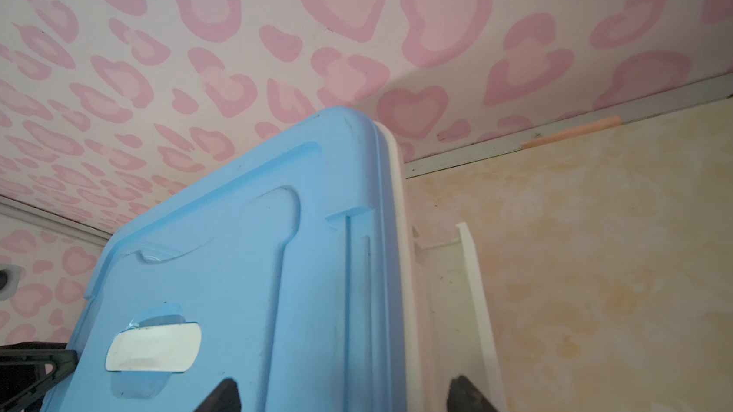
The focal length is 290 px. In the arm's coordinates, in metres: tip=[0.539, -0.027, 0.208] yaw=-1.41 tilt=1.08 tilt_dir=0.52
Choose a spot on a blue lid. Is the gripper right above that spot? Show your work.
Blue lid: pixel (263, 256)
Where the gripper would land: (356, 394)
Gap right in the image ≈ -0.051 m
Gap up in the image ≈ 0.061 m
Image right, in the arm's axes = (cos(yaw), sin(yaw)) = (cos(-1.41), sin(-1.41)) = (0.160, -0.987)
Image up, in the arm's axes = (-sin(yaw), cos(yaw)) = (0.987, 0.160)
Move = gap right × image right + gap up × image up = -0.051 × (0.160, -0.987) + 0.061 × (0.987, 0.160) = (0.052, 0.060) m
New position = tip + move = (0.539, -0.027) + (0.052, 0.060) = (0.591, 0.033) m
Distance to move = √(0.052² + 0.060²) = 0.079 m
Lined up (within 0.02 m)? 0.079 ≥ 0.02, so no
